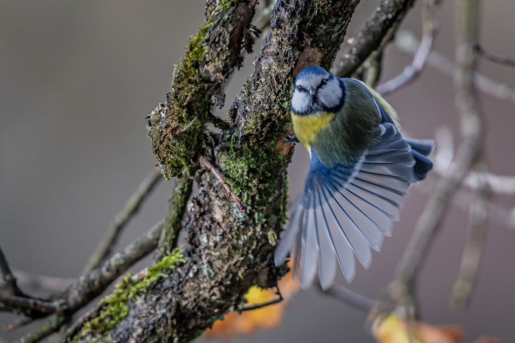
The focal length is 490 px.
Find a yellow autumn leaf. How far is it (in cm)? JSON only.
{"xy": [258, 314], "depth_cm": 25.2}
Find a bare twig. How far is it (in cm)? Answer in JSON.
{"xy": [471, 248], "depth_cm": 28.5}
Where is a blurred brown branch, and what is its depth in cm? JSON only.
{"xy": [123, 220], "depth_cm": 23.9}
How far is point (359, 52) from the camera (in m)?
0.193
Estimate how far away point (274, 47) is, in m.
0.151
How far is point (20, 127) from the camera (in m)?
0.365
